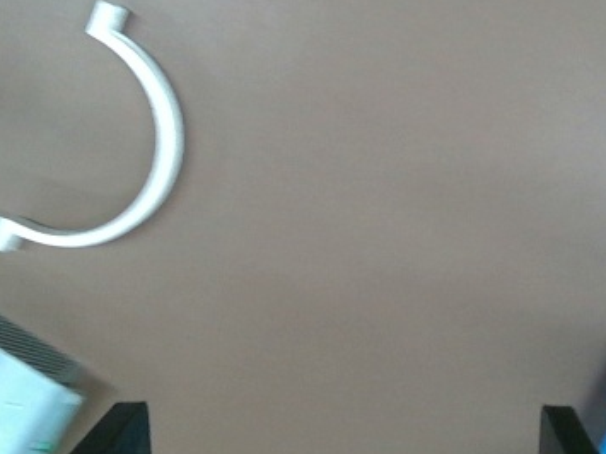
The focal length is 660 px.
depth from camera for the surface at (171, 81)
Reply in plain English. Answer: The camera is 490 millimeters from the surface at (171, 81).
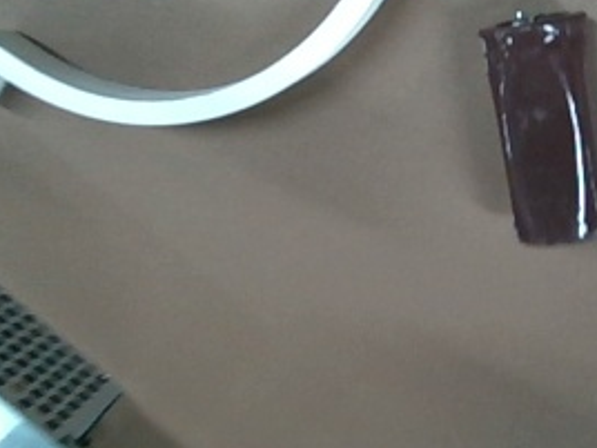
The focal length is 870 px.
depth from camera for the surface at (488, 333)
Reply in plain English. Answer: The camera is 270 millimeters from the surface at (488, 333).
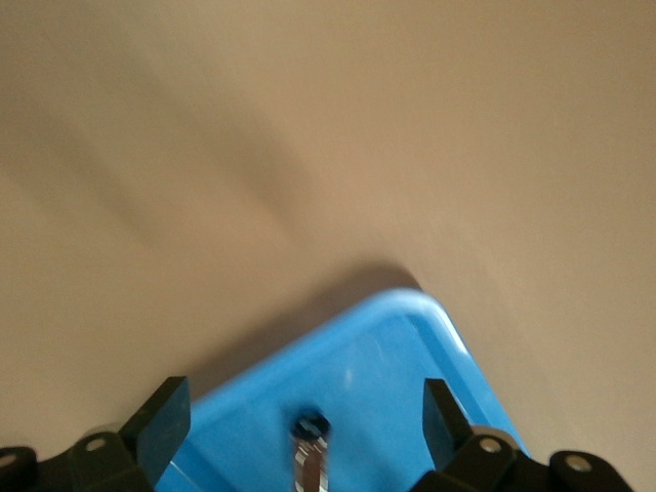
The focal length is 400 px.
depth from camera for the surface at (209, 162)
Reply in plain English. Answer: The camera is 245 millimeters from the surface at (209, 162).
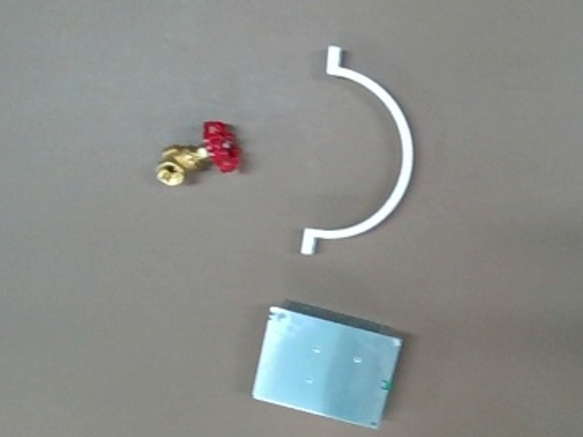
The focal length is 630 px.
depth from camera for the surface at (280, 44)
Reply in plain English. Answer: The camera is 619 millimeters from the surface at (280, 44).
